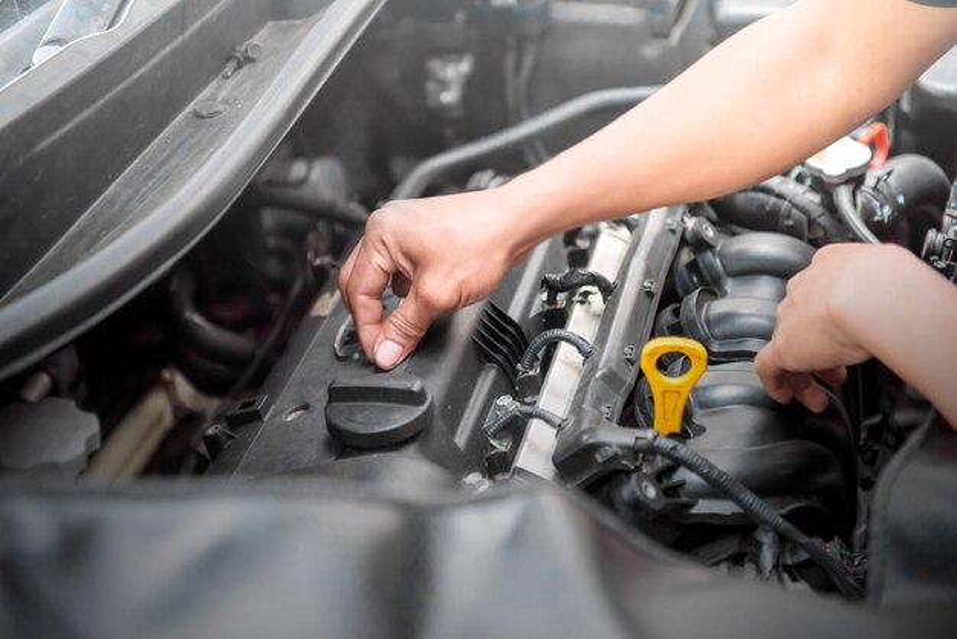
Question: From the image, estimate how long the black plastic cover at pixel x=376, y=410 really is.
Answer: It's 6.3 cm long.

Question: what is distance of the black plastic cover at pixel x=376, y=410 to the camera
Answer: The camera is 82.1 cm from the black plastic cover at pixel x=376, y=410.

